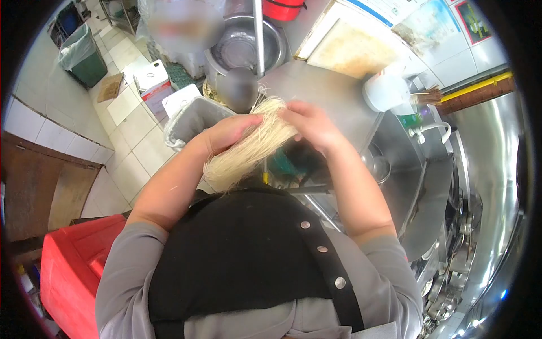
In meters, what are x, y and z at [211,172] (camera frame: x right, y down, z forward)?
(-0.099, -0.002, 0.307)

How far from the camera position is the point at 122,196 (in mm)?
1054

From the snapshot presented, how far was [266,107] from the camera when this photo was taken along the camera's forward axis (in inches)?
12.87

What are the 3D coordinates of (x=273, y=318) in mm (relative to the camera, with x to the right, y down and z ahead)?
(8, 130, 115)

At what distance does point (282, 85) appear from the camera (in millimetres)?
508

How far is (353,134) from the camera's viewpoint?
55.0 cm

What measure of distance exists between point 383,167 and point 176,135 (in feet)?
3.619

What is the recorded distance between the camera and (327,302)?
0.457ft

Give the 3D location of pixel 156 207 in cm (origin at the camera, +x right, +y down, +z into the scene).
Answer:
(-19.1, 5.9, 26.0)

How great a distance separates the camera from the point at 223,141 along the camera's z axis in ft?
1.024

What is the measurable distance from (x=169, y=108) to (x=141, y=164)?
1.705 feet

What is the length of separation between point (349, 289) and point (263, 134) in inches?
11.50

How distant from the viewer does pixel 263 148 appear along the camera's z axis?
331 millimetres

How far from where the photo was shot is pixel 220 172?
32.0 cm

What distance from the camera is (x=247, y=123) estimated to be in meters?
0.312
